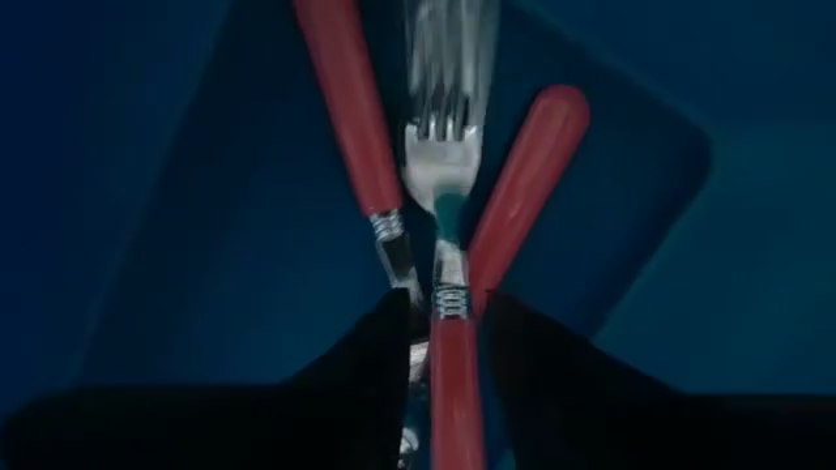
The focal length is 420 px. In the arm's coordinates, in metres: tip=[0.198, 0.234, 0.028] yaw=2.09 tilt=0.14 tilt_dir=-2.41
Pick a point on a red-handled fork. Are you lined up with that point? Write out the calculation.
Red-handled fork: at (444, 235)
Going straight down, the gripper lands at: (455, 283)
Error right in the picture ≈ -0.003 m
Error up in the picture ≈ 0.015 m
Picture right, in the arm's axes = (cos(yaw), sin(yaw)) = (cos(2.09), sin(2.09)) = (-0.496, 0.868)
Picture up, in the arm's axes = (-sin(yaw), cos(yaw)) = (-0.868, -0.496)
Move = error right × picture right + error up × picture up = -0.003 × (-0.496, 0.868) + 0.015 × (-0.868, -0.496) = (-0.012, -0.010) m
Target = tip + move = (0.198, 0.234) + (-0.012, -0.010) = (0.186, 0.224) m
Length of the move = √((-0.012)² + (-0.010)²) = 0.016 m
Lined up (within 0.02 m)? 0.016 < 0.02, so yes
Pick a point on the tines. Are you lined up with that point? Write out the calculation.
Tines: at (438, 145)
Going straight down, the gripper lands at: (455, 283)
Error right in the picture ≈ -0.005 m
Error up in the picture ≈ 0.042 m
Picture right, in the arm's axes = (cos(yaw), sin(yaw)) = (cos(2.09), sin(2.09)) = (-0.496, 0.868)
Picture up, in the arm's axes = (-sin(yaw), cos(yaw)) = (-0.868, -0.496)
Move = error right × picture right + error up × picture up = -0.005 × (-0.496, 0.868) + 0.042 × (-0.868, -0.496) = (-0.034, -0.025) m
Target = tip + move = (0.198, 0.234) + (-0.034, -0.025) = (0.164, 0.209) m
Length of the move = √((-0.034)² + (-0.025)²) = 0.042 m
Lined up (within 0.02 m)? 0.042 ≥ 0.02, so no
